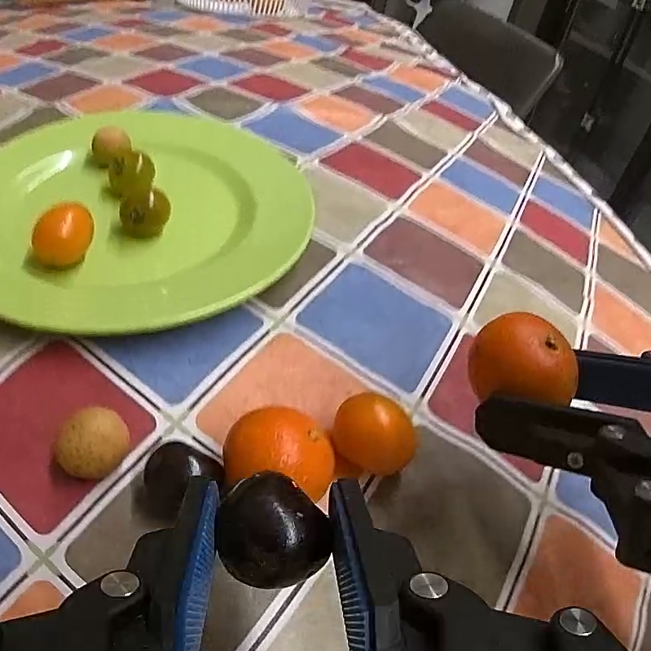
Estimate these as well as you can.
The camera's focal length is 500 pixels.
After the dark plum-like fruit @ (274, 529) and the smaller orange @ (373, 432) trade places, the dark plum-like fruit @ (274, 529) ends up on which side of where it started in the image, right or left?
right
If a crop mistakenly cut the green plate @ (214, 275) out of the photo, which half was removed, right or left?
left
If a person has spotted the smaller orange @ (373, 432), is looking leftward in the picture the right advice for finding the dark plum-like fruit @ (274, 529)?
yes
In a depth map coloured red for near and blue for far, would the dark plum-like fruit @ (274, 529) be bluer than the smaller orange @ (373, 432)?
no
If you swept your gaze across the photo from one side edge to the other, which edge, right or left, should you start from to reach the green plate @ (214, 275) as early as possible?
left
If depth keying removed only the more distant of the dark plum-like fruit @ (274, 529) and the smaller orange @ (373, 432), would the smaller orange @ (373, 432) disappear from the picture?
yes
